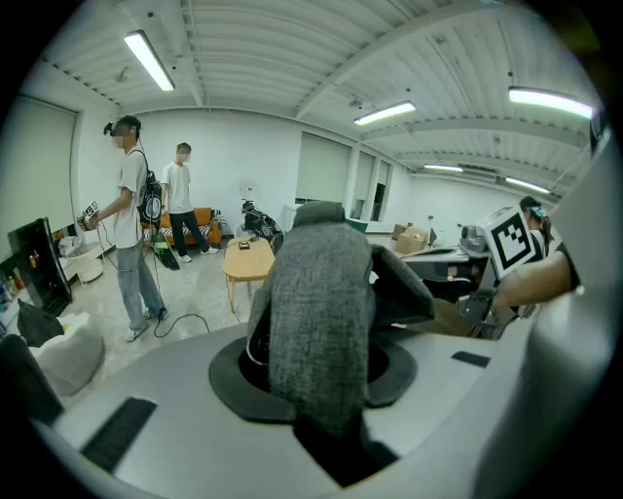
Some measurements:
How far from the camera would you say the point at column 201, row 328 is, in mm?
about 963 mm
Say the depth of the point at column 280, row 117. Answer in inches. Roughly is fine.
about 92 in
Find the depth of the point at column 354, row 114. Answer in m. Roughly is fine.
about 2.23 m
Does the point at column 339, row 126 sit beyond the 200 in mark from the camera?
no
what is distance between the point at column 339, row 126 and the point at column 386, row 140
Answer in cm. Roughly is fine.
about 132 cm
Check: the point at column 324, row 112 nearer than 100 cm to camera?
no
